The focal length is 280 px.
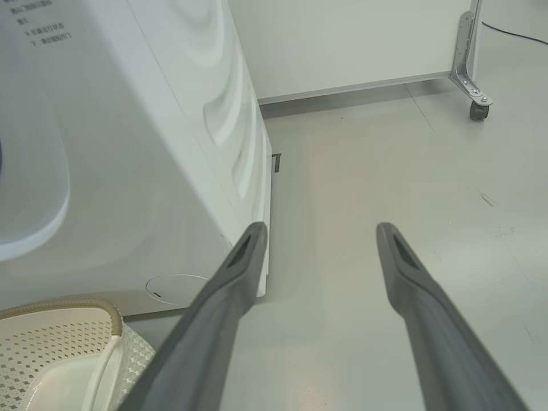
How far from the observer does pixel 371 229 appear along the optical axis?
21.71 inches

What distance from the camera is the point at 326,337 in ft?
1.388

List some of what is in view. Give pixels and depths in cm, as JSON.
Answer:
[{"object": "washing machine", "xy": [116, 171], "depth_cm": 28.3}, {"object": "castor", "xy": [479, 109], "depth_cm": 69.6}]

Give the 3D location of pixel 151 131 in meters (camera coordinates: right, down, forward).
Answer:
(-0.102, -0.062, 0.254)

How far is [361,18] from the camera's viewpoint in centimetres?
70.9

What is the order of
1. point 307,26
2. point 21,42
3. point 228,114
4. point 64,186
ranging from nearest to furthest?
point 21,42 → point 64,186 → point 228,114 → point 307,26

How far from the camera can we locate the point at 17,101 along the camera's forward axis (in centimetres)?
25.3

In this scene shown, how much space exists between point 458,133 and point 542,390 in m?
0.615

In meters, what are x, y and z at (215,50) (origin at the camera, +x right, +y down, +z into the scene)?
(-0.088, -0.236, 0.456)

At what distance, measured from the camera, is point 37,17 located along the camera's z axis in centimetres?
19.6

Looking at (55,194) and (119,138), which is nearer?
(119,138)

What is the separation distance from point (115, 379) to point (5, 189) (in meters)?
0.235

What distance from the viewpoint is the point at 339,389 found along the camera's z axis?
0.366 metres

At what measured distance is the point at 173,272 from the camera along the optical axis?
1.328 feet

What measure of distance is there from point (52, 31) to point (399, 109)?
848mm

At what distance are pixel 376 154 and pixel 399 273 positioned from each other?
0.684 m

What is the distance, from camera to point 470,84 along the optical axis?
74.5 cm
